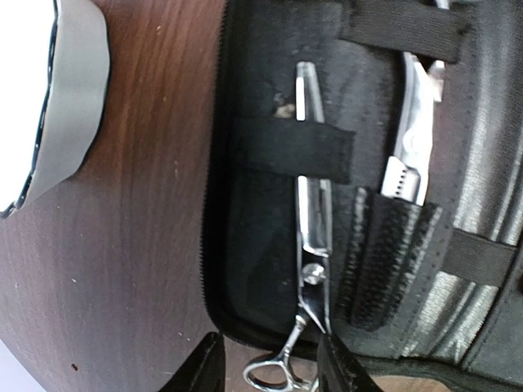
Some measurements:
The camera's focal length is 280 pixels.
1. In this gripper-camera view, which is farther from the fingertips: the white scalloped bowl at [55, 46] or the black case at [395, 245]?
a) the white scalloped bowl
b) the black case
a)
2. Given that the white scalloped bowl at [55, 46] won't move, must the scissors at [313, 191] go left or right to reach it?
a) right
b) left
b)
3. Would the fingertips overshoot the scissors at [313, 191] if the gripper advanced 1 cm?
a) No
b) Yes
a)
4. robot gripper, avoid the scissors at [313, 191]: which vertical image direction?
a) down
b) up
a)
